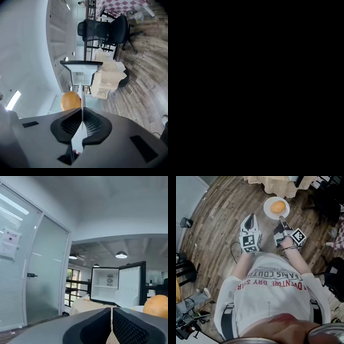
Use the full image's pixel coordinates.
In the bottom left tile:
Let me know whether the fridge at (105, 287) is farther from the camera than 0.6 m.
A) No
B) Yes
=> B
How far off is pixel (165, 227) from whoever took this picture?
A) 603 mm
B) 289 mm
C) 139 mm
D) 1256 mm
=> D
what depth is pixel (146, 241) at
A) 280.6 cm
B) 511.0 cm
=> A
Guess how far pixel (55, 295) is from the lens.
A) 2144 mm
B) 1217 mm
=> A
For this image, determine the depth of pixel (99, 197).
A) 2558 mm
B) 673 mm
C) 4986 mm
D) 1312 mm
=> A
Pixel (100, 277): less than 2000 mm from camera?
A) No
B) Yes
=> B
